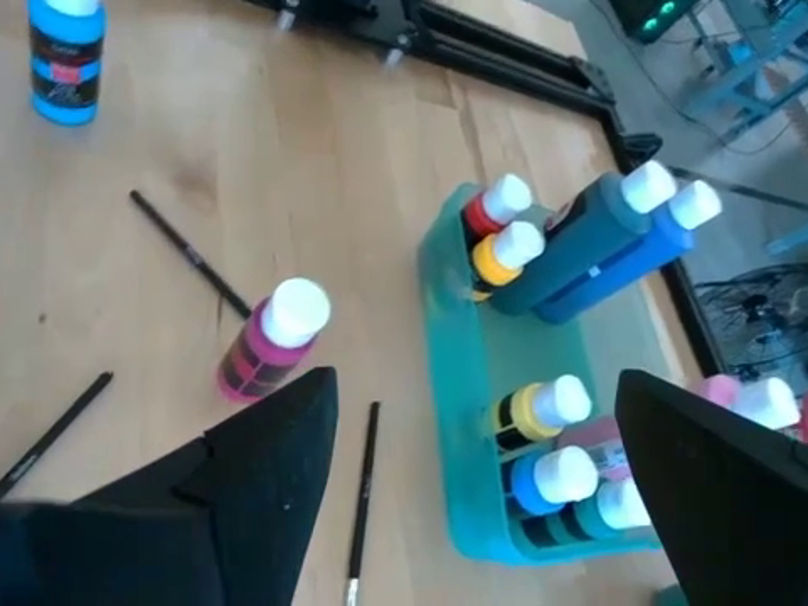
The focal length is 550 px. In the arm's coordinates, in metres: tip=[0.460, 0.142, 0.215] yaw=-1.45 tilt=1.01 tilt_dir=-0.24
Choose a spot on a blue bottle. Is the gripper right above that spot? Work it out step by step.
Blue bottle: pixel (61, 36)
Spot straight below the gripper: (235, 539)
Gap right in the picture ≈ -0.146 m
Gap up in the picture ≈ 0.218 m
Picture right, in the arm's axes = (cos(yaw), sin(yaw)) = (cos(-1.45), sin(-1.45)) = (0.121, -0.993)
Picture up, in the arm's axes = (-sin(yaw), cos(yaw)) = (0.993, 0.121)
Move = gap right × picture right + gap up × picture up = -0.146 × (0.121, -0.993) + 0.218 × (0.993, 0.121) = (0.199, 0.171) m
New position = tip + move = (0.460, 0.142) + (0.199, 0.171) = (0.659, 0.313) m
Distance to move = √(0.199² + 0.171²) = 0.262 m
Lined up (within 0.02 m)? 0.262 ≥ 0.02, so no
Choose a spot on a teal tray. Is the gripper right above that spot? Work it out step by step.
Teal tray: pixel (514, 347)
Spot straight below the gripper: (235, 539)
Gap right in the picture ≈ 0.193 m
Gap up in the picture ≈ 0.159 m
Picture right, in the arm's axes = (cos(yaw), sin(yaw)) = (cos(-1.45), sin(-1.45)) = (0.121, -0.993)
Picture up, in the arm's axes = (-sin(yaw), cos(yaw)) = (0.993, 0.121)
Move = gap right × picture right + gap up × picture up = 0.193 × (0.121, -0.993) + 0.159 × (0.993, 0.121) = (0.181, -0.172) m
New position = tip + move = (0.460, 0.142) + (0.181, -0.172) = (0.641, -0.030) m
Distance to move = √(0.181² + (-0.172)²) = 0.250 m
Lined up (within 0.02 m)? 0.250 ≥ 0.02, so no
